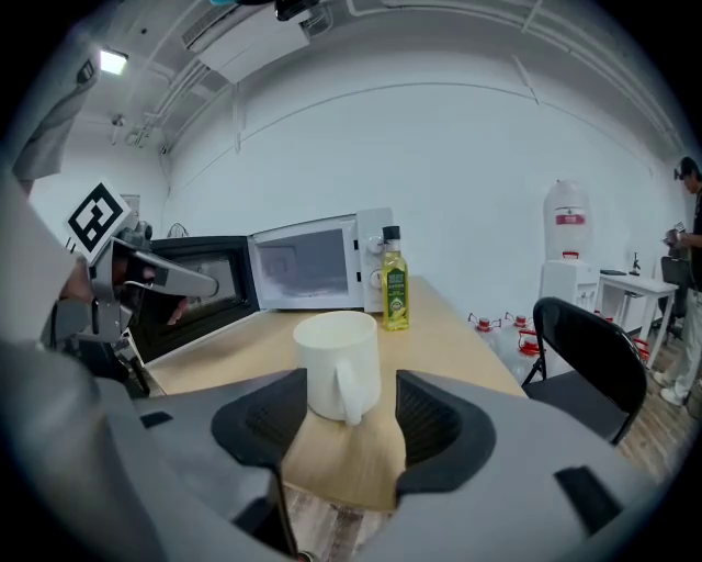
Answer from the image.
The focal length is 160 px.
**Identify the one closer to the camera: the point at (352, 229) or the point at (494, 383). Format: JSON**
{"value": "point at (494, 383)"}

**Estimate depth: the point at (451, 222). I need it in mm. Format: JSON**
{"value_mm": 847}

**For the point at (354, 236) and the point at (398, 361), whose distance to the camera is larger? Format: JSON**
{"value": "point at (354, 236)"}

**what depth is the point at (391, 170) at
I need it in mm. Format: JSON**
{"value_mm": 868}

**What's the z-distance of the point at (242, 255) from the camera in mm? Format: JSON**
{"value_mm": 425}

